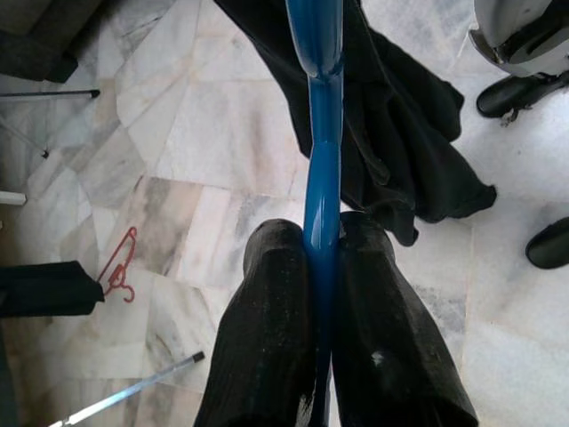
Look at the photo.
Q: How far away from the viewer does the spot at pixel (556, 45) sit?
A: Maybe 15.4 inches.
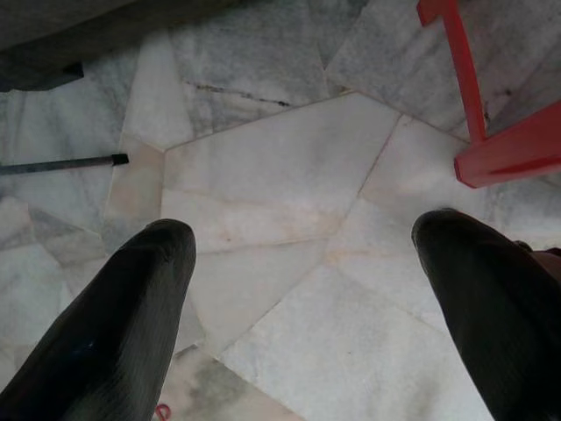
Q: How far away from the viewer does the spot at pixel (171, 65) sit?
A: Maybe 28.0 inches.
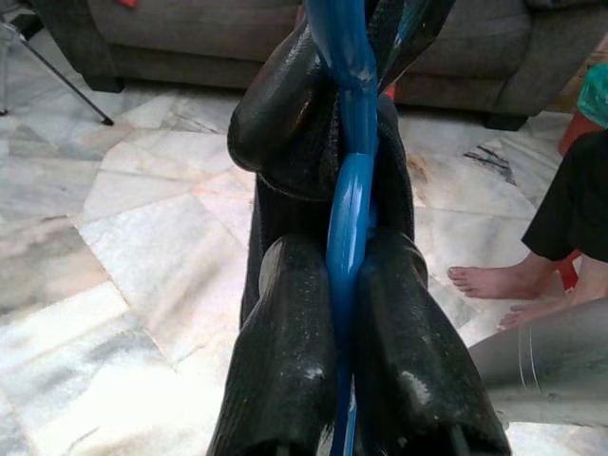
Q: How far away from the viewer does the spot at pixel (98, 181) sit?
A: Maybe 45.8 inches.
